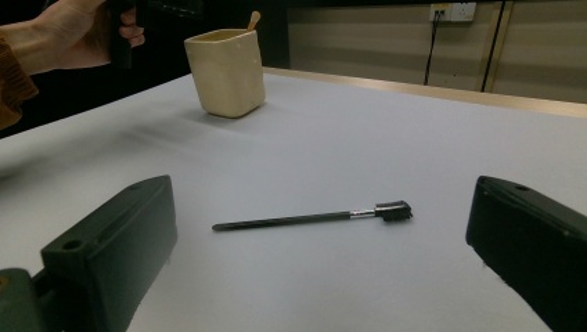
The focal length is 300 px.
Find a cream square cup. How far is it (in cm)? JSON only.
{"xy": [223, 53], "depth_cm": 38.6}
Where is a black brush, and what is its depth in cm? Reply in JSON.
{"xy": [393, 210], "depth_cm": 23.9}
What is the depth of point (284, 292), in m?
0.20
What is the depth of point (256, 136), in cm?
38.9
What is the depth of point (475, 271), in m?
0.19
